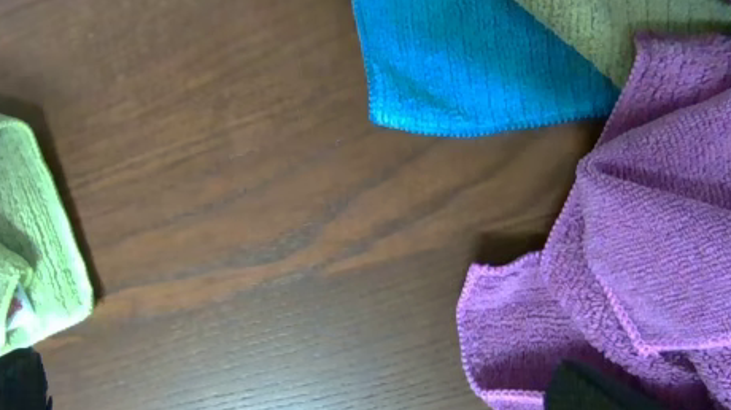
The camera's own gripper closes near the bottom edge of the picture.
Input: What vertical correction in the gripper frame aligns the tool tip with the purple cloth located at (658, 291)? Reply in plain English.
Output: It's 35 millimetres down.
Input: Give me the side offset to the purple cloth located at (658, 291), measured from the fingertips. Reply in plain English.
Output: I'd say 134 millimetres to the right.
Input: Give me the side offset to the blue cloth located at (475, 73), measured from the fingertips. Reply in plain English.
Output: I'd say 83 millimetres to the right.
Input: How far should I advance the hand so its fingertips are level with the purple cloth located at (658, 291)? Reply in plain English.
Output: About 87 millimetres, forward only.
